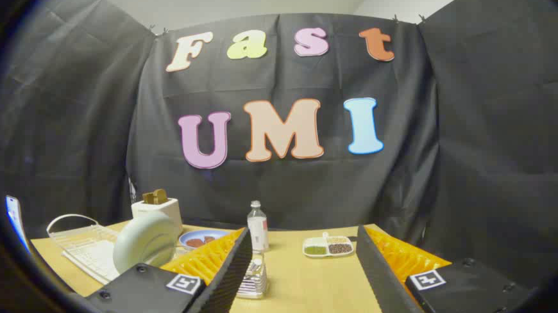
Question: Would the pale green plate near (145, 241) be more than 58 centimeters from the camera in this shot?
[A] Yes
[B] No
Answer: [B]

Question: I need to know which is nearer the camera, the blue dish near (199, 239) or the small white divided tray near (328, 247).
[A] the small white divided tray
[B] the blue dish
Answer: [A]

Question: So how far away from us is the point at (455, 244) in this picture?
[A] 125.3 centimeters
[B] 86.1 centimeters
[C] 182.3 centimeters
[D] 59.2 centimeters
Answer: [D]

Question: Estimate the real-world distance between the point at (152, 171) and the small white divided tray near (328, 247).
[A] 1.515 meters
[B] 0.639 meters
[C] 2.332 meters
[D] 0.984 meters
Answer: [D]

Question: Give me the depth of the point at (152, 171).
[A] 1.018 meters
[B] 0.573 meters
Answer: [A]

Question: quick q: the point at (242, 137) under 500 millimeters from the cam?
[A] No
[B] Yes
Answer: [A]

